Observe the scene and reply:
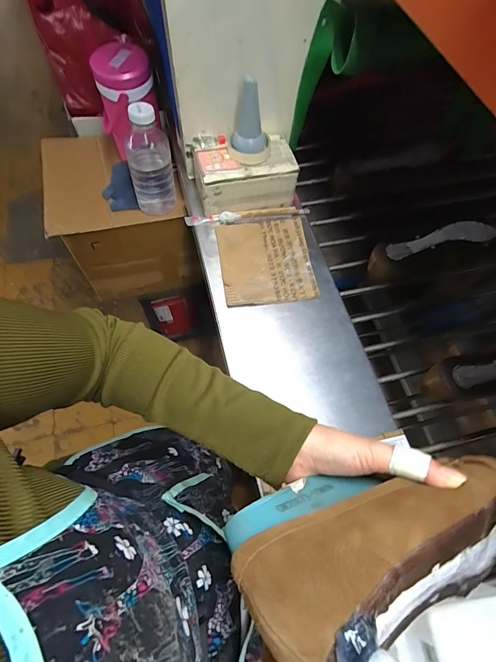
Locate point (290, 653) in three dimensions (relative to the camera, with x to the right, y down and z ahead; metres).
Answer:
(0.019, 0.144, 0.158)

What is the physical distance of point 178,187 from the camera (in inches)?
38.43

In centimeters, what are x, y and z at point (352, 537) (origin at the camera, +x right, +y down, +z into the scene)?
(5.5, 10.8, 18.5)

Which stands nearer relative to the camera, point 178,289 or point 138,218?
point 138,218

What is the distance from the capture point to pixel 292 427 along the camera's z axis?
274 millimetres

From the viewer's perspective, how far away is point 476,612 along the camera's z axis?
1.206 ft

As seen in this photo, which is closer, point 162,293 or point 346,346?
point 346,346

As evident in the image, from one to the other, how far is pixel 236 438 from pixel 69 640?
0.166 metres

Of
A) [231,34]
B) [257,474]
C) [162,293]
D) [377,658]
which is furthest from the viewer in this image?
[162,293]

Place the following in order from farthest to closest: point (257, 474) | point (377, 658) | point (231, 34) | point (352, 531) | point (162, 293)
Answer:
point (162, 293) > point (231, 34) > point (257, 474) > point (352, 531) > point (377, 658)

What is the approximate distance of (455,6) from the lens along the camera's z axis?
61.7 cm

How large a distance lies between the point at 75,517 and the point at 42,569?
0.036m

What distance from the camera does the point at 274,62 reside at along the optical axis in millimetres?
659

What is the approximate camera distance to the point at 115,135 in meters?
0.825

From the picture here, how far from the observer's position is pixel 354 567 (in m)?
0.167

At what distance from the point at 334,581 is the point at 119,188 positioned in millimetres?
896

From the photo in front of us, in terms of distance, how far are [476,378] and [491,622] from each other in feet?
1.130

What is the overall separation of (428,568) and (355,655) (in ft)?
0.259

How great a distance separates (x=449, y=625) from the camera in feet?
1.205

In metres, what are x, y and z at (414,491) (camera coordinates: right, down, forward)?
(0.112, 0.108, 0.238)

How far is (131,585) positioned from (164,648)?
0.032 m

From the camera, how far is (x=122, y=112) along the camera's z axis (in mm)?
785
